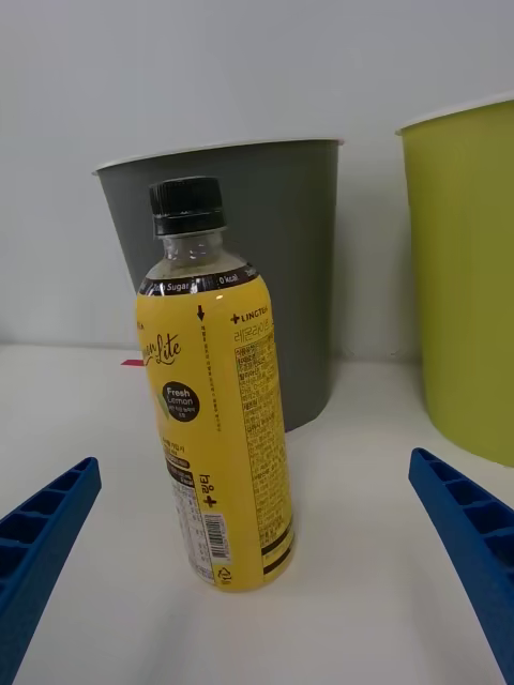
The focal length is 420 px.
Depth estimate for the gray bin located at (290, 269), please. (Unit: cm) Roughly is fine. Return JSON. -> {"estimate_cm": 31}
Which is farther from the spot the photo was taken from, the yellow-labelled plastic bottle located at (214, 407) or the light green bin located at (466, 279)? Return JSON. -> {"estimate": "light green bin"}
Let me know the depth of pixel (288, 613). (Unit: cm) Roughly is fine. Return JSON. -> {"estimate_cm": 21}
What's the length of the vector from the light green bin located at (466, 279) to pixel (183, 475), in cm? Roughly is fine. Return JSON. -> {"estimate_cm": 20}
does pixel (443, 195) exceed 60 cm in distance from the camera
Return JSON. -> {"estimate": false}
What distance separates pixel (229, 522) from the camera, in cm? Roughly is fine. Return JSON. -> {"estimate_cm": 20}
